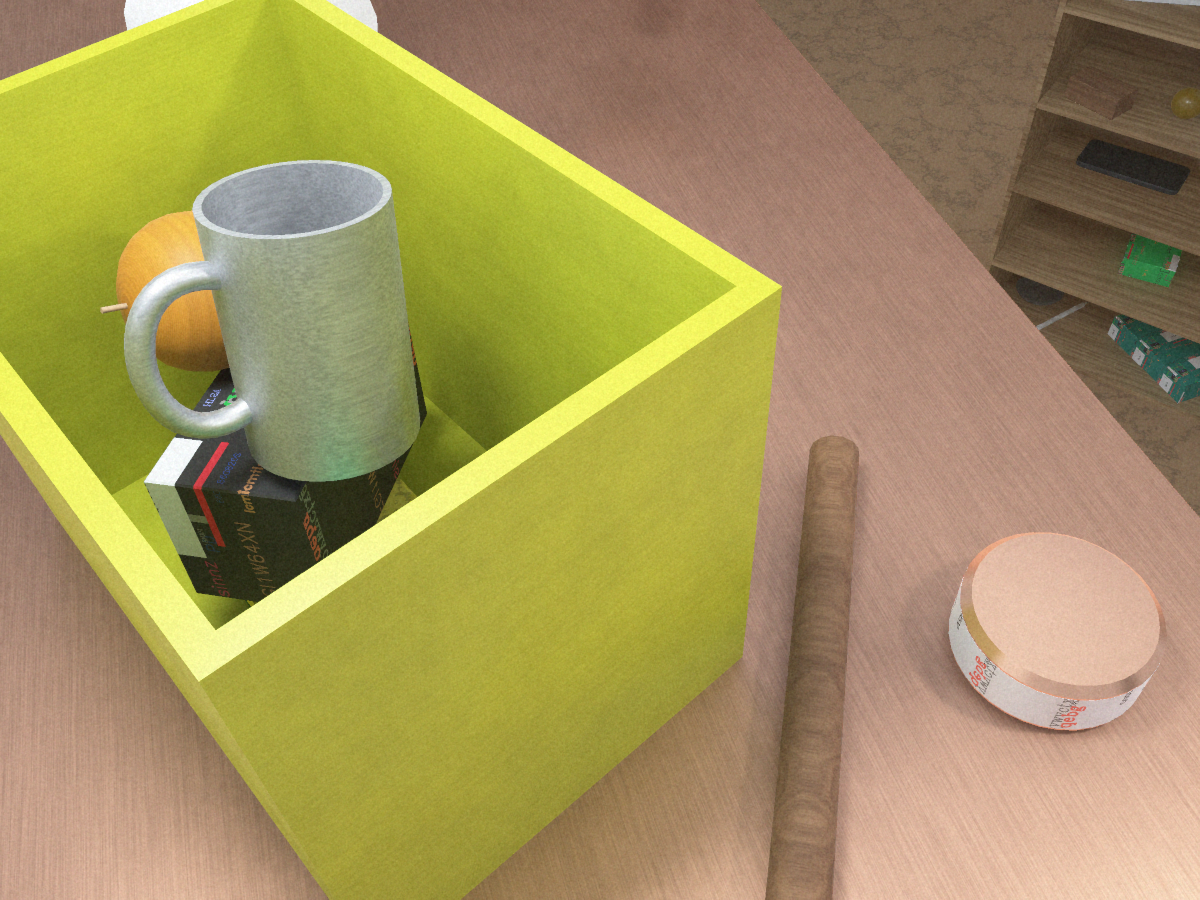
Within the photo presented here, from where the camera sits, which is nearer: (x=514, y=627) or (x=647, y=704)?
(x=514, y=627)

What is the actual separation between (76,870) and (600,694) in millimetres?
231

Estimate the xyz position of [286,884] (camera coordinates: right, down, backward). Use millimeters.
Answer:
(-126, 175, -447)

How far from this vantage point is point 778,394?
0.614m

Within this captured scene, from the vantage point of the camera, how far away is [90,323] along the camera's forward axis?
20.38 inches

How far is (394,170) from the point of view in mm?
490

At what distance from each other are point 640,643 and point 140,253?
255 millimetres

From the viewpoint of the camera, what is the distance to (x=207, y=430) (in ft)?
1.339

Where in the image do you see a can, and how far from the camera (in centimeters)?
[1056, 630], 46.9 centimeters

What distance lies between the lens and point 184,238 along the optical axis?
1.476ft

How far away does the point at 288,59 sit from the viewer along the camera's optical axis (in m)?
0.511

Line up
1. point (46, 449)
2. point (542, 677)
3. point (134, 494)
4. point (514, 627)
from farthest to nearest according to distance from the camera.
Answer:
point (134, 494) > point (542, 677) > point (514, 627) > point (46, 449)

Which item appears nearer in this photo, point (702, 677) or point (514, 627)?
point (514, 627)

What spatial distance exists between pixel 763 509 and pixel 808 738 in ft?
0.461

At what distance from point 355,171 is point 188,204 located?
143 millimetres

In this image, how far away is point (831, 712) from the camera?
0.461 metres

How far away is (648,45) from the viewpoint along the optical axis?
0.866m

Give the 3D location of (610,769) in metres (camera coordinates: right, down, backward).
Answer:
(0.004, 0.136, -0.472)
